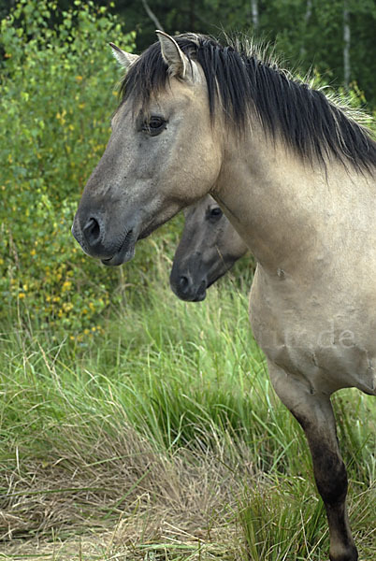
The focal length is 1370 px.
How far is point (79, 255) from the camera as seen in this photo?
444 inches

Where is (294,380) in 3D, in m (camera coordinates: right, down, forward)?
(0.41, 0.38, 5.27)

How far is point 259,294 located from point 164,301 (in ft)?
20.9

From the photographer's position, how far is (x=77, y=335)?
33.8ft

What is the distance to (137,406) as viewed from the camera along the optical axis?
25.0 feet

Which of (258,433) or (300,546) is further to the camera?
(258,433)

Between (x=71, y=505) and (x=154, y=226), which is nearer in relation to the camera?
(x=154, y=226)

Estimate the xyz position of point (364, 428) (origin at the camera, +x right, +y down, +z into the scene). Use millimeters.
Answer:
(942, 792, 7309)

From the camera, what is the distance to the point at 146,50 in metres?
4.68

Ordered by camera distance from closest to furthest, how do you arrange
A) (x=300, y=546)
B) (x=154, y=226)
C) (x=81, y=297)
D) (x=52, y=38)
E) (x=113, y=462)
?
(x=154, y=226)
(x=300, y=546)
(x=113, y=462)
(x=81, y=297)
(x=52, y=38)

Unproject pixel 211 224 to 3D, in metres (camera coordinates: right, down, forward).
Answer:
(0.14, -0.33, 8.05)

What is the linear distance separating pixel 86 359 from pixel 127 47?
472cm

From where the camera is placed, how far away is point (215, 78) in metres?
4.61

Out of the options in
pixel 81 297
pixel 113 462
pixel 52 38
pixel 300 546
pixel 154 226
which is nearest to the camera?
pixel 154 226

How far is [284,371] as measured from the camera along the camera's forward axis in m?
5.30

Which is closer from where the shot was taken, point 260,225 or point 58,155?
point 260,225

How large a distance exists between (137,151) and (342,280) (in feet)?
2.80

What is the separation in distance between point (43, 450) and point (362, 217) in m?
2.89

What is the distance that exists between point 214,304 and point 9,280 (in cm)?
200

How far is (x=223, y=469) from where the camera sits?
7145mm

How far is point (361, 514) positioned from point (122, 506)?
4.32 ft

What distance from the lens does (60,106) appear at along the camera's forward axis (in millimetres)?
12187

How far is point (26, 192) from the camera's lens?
10094 millimetres
